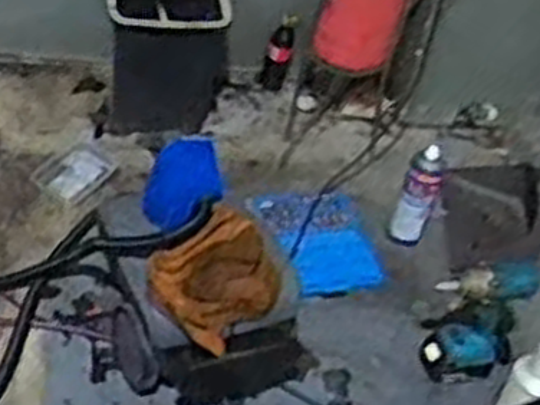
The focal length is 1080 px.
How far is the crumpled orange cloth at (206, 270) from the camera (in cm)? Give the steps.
Edge pixels: (168, 317), (264, 231)
Real size ≈ 18.7 cm
Apparent size = √((264 − 168)² + (317 − 231)²) = 129 px
Distance = focal length × real size ÷ apparent size = 1080 × 18.7 ÷ 129 = 156.6 cm
